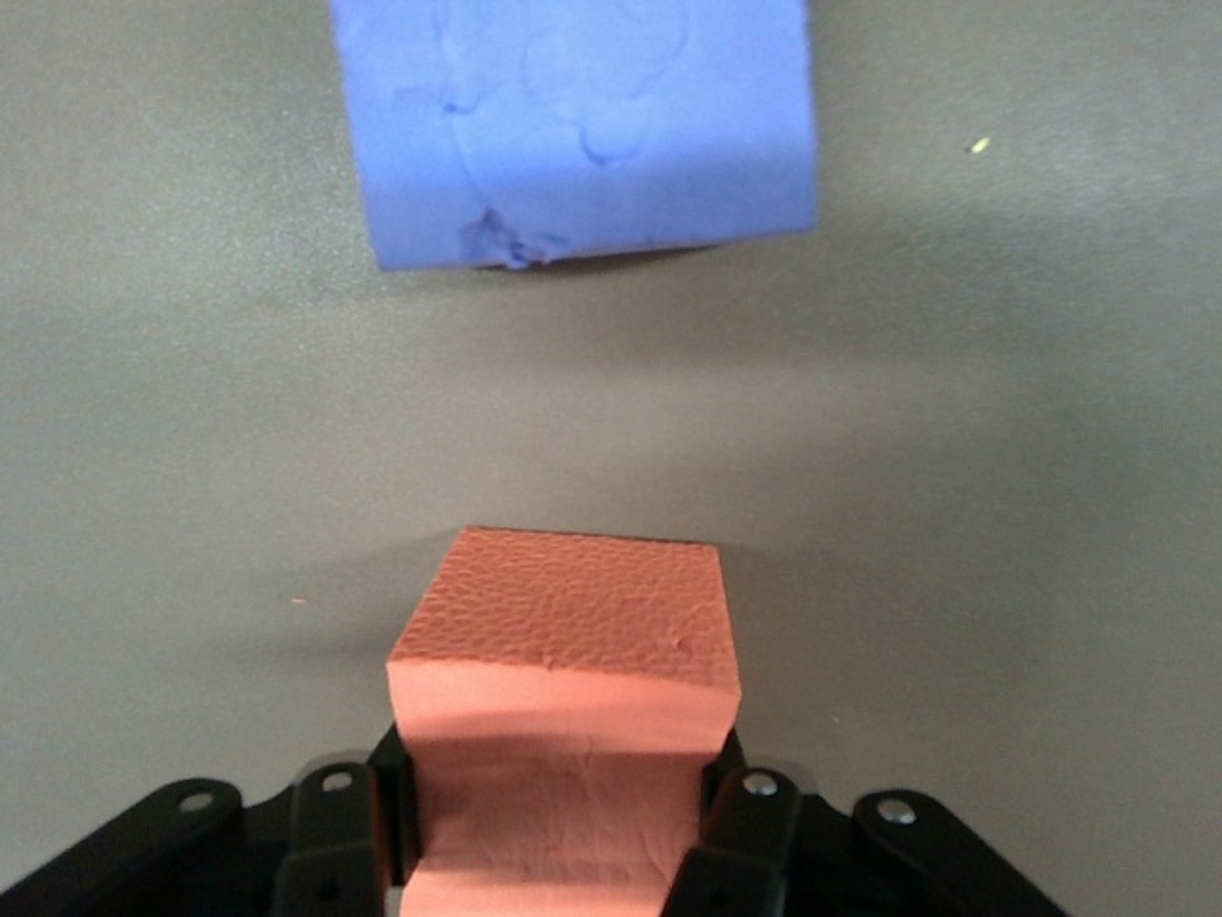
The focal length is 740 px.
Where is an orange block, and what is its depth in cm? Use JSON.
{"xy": [566, 692], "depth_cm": 11.9}
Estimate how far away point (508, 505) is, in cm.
17.3
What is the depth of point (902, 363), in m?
0.164
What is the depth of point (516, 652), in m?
0.122
